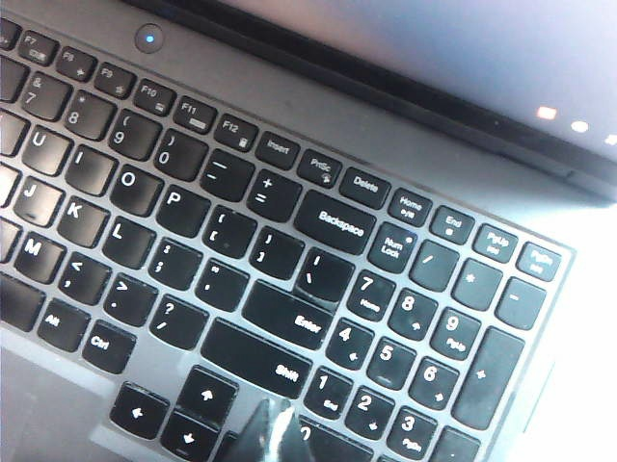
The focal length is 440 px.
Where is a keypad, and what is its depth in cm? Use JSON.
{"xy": [289, 269], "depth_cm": 15.9}
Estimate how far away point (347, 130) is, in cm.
15.8
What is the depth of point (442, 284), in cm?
15.4
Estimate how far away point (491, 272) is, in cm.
15.3
